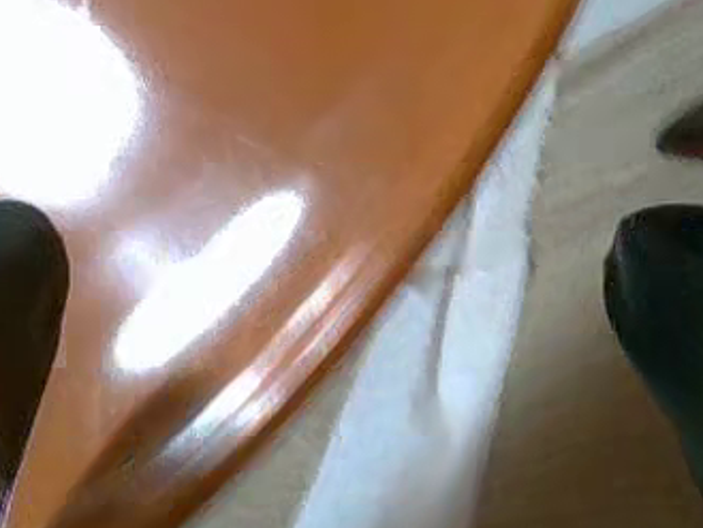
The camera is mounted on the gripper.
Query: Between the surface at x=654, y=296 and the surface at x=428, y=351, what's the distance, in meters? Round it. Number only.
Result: 0.11
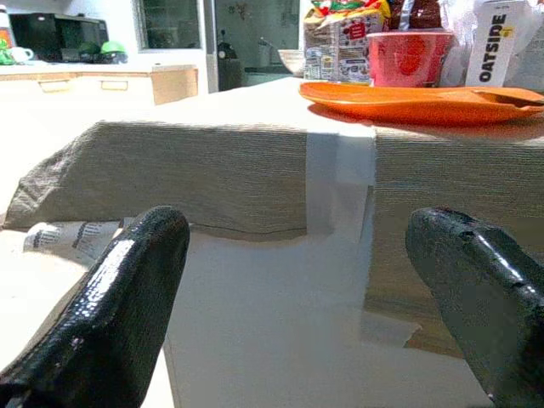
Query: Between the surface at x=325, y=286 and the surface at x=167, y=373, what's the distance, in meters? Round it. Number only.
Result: 0.26
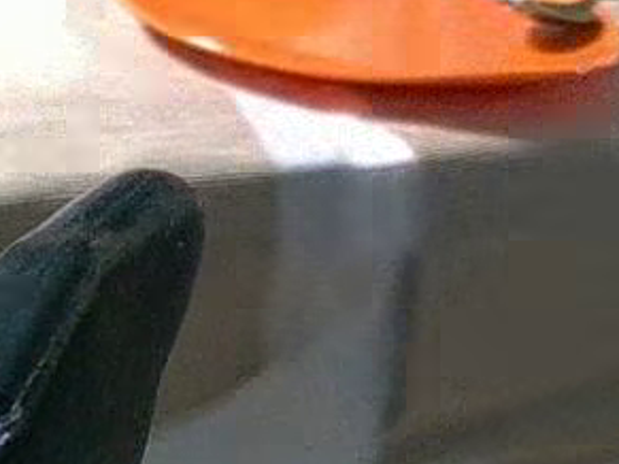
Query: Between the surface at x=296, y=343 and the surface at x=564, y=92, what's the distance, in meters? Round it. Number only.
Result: 0.14
